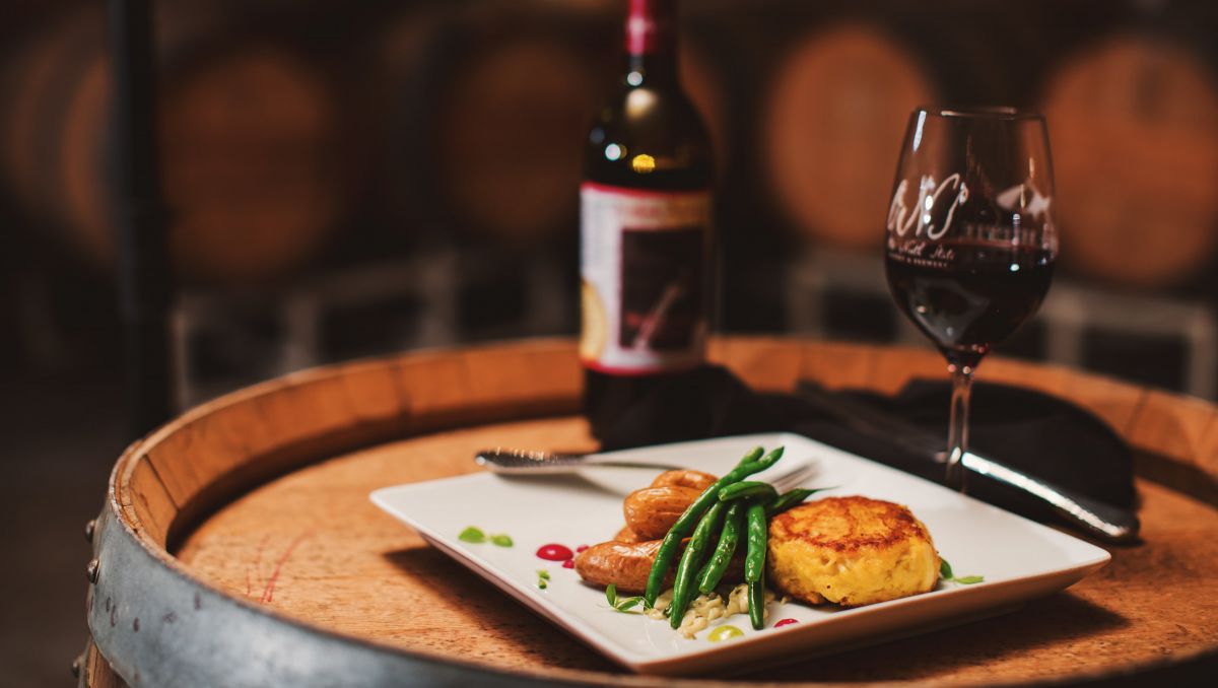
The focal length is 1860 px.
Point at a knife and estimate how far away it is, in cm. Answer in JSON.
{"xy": [978, 465], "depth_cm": 92.5}
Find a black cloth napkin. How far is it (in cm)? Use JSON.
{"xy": [924, 406], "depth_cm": 102.9}
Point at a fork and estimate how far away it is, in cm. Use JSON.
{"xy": [579, 462], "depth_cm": 90.8}
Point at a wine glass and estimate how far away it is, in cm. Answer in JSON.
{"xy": [972, 238], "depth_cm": 85.1}
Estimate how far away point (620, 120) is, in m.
1.071
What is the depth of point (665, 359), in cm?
103.7
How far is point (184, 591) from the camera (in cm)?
72.3
